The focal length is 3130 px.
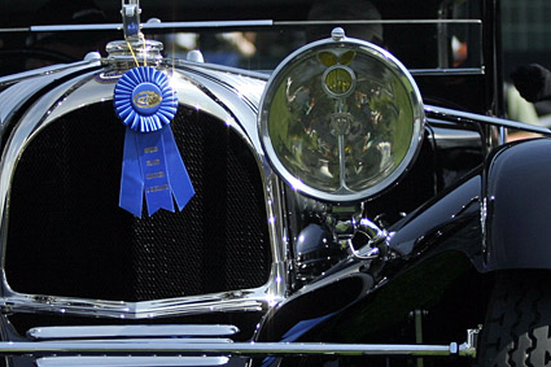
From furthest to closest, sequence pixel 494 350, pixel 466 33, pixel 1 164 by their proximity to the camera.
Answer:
pixel 466 33, pixel 1 164, pixel 494 350

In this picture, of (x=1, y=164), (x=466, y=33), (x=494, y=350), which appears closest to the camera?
(x=494, y=350)

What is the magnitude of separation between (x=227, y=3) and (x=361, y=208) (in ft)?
4.99

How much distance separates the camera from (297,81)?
6171 millimetres

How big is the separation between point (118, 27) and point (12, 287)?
3.72 ft

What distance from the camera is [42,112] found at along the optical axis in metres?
6.59

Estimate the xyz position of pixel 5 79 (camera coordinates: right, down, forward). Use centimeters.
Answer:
(-63, -24, 735)

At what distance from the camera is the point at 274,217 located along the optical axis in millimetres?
6520

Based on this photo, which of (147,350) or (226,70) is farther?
(226,70)

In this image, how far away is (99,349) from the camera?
18.3 ft

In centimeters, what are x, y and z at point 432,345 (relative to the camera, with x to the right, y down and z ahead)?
(28, 29, 559)

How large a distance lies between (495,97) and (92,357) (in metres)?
2.70

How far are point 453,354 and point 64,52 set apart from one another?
268cm

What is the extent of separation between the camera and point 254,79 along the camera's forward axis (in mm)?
7307

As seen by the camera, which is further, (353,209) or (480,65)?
(480,65)

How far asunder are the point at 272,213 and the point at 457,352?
104 cm

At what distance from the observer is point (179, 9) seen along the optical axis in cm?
813

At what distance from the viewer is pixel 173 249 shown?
20.9 feet

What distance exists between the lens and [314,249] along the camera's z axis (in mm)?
6790

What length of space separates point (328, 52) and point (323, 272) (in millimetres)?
640

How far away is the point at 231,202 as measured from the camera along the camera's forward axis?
6.46 meters

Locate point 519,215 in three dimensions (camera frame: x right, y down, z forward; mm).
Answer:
(444, 59, 5703)
